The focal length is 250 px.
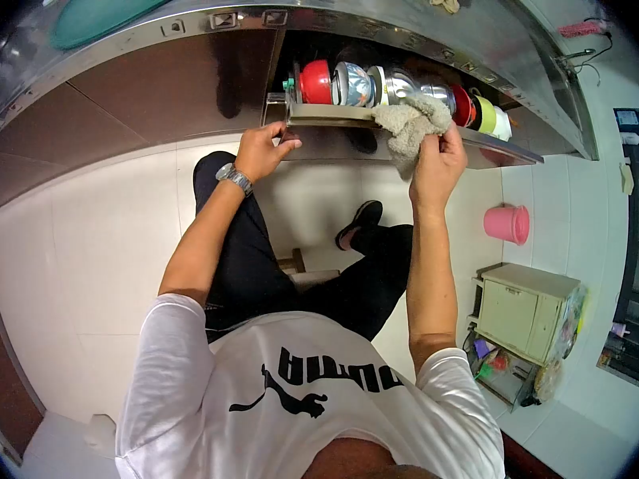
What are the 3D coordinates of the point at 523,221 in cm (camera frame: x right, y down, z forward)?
(131.9, -13.3, 117.9)

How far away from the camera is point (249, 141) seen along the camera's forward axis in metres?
0.369

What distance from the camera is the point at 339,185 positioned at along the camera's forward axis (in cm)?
105.8

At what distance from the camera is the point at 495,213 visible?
4.192 ft

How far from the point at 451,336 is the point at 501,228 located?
4.342ft

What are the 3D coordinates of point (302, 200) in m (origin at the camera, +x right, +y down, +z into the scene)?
(-0.072, -0.167, 1.034)

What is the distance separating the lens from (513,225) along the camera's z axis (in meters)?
1.159

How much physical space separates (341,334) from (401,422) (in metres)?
0.195

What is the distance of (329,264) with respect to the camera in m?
0.983

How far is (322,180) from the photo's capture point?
3.437 feet

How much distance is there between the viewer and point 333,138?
1.075 m

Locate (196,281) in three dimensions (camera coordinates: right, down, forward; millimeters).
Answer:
(-180, 60, 324)

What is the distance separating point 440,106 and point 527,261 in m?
1.734

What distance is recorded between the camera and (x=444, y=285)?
33.4 cm

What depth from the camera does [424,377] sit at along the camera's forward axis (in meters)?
0.292

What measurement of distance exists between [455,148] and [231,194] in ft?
1.108

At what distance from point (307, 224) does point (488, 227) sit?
1206 millimetres

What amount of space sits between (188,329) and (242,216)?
0.250 meters
